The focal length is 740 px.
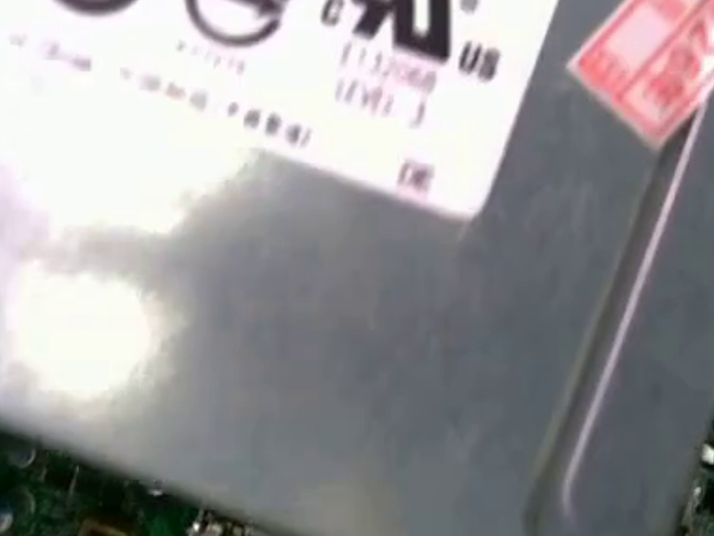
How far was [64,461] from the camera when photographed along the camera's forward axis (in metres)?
0.193

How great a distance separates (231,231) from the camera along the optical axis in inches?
1.65

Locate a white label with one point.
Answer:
(401,128)

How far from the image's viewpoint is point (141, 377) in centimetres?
4.3

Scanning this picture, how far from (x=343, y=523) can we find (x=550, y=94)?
26mm

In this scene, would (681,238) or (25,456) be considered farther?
(25,456)

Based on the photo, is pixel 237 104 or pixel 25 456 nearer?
pixel 237 104

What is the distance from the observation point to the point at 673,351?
0.039 m

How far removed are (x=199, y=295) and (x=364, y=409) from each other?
11 millimetres

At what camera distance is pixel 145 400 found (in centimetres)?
4.3

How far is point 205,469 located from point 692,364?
0.028 metres

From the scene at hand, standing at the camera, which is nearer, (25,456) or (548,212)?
(548,212)

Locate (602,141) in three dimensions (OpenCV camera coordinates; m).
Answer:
(0.014, -0.007, 0.040)

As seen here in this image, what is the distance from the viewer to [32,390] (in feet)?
0.142

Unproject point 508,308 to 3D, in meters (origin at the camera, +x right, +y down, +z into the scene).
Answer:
(0.008, 0.002, 0.040)

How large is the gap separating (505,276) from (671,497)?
0.015 metres

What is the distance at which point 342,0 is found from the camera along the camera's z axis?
0.041m

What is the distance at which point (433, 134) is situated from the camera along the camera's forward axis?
0.041 metres
